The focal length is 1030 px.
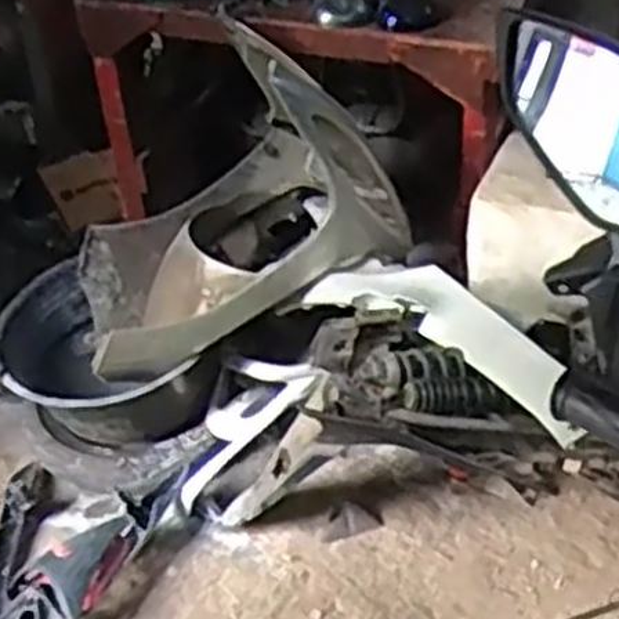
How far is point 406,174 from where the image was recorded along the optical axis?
229.4 cm

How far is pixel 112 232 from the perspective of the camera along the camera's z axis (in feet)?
6.39

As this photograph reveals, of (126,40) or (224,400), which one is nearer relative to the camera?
(224,400)

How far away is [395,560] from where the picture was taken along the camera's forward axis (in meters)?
1.73

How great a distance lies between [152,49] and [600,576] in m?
1.36

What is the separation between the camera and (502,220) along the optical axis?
1.75 m

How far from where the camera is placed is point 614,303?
4.837 feet

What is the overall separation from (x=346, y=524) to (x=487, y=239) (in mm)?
554

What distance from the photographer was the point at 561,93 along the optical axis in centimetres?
168.3

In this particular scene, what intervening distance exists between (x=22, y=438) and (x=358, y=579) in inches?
28.56

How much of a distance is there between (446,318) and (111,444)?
68.3 cm

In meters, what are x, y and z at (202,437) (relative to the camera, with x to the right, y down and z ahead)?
(-0.198, 0.236, 1.891)

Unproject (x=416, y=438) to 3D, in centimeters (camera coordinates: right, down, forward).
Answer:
(15.2, 18.4, 145.1)

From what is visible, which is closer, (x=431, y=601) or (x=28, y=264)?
(x=431, y=601)

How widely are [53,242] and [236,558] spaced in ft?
3.36

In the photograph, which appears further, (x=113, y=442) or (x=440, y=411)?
(x=113, y=442)

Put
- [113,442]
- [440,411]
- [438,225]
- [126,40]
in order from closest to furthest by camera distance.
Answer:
[440,411] < [113,442] < [126,40] < [438,225]

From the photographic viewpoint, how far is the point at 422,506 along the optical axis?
1793 millimetres

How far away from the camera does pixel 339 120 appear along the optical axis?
172.0cm

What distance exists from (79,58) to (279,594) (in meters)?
1.63

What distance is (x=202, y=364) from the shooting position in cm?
179.1

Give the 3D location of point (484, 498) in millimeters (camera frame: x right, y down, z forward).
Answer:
(307, 331, 1793)

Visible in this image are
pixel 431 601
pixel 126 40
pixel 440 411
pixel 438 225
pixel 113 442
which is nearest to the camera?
pixel 440 411
